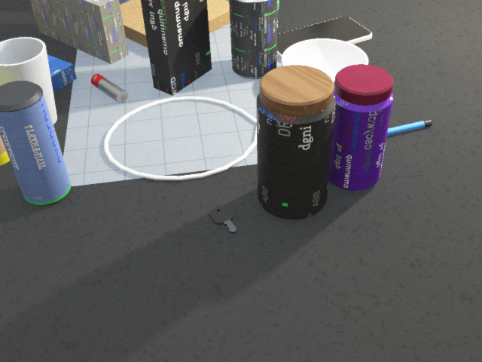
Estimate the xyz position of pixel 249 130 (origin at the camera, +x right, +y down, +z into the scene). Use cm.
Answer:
(1.1, -6.5, 73.6)

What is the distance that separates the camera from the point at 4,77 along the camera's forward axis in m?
0.685

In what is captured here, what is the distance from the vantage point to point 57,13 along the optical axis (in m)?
0.892

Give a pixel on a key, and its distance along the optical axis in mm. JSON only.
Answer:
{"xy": [223, 217], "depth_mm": 614}

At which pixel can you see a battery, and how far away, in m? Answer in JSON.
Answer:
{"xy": [109, 88], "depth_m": 0.791}

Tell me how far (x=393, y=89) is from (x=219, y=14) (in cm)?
31.8

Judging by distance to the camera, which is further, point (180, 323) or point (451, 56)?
point (451, 56)

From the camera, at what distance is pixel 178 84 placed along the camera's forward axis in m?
0.802

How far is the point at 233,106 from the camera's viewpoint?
2.522 ft

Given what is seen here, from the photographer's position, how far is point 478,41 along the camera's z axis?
0.891 m

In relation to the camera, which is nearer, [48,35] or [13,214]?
[13,214]

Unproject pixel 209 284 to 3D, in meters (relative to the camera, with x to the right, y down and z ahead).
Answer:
(-0.030, 0.100, 0.552)

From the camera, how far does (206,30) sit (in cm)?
80.6

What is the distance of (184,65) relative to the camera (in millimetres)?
797

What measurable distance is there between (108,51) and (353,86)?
437 mm

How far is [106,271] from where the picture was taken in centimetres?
56.8

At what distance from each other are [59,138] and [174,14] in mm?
217

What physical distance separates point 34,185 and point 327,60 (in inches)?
17.77
